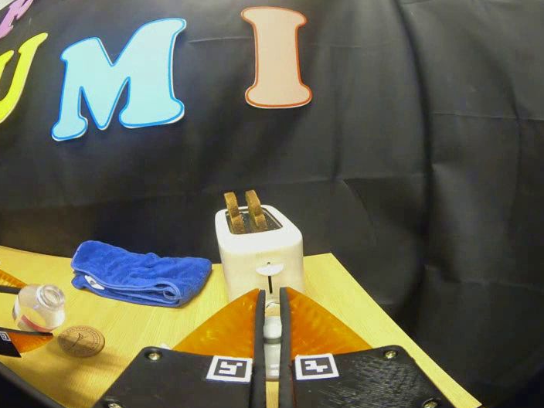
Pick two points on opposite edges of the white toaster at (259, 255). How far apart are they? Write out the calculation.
Actual size ≈ 12.1 cm
Edge pixels: (221, 260), (302, 250)
Apparent size = √((302 − 221)² + (260 − 250)²) = 82 px
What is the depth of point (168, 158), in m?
0.509
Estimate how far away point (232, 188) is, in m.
0.560
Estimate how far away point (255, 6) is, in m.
0.473
